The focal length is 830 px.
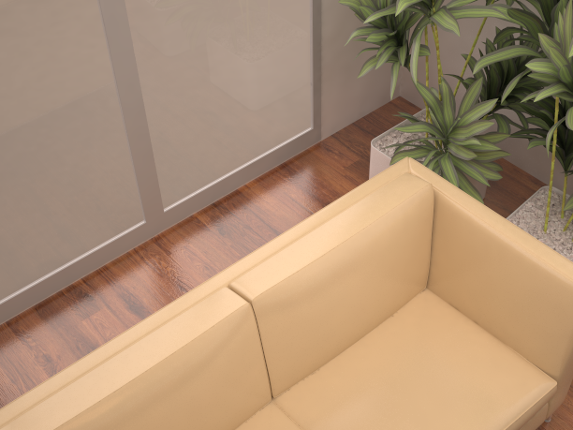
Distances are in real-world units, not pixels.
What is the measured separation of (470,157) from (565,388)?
0.95 metres

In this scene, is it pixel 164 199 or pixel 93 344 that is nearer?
pixel 93 344

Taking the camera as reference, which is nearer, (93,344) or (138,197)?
(93,344)

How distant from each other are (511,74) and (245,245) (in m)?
1.38

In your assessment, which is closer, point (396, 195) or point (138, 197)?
point (396, 195)

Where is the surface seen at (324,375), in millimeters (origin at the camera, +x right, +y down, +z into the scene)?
(129, 547, 2798)

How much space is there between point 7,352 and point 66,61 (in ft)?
4.07

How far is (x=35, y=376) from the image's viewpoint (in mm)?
3315

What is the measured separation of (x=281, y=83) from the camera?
12.8 ft

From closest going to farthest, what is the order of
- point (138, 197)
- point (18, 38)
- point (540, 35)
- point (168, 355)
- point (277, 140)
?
point (168, 355), point (540, 35), point (18, 38), point (138, 197), point (277, 140)

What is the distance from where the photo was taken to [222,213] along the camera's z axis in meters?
3.98

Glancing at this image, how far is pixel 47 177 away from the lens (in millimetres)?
3265

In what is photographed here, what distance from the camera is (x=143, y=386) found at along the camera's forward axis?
2.30 meters

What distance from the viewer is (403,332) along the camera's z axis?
2.92m

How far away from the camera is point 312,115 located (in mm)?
4184

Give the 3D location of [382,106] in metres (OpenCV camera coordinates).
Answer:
(0.53, -0.59, 4.56)

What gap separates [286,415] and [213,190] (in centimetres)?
152

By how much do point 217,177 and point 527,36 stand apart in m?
1.54

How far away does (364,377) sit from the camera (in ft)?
9.10

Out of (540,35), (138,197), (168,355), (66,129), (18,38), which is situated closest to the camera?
(168,355)

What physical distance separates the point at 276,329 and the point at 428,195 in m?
0.72

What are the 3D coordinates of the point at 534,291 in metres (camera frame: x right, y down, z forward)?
(0.81, 0.25, 2.68)

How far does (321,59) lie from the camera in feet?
13.2
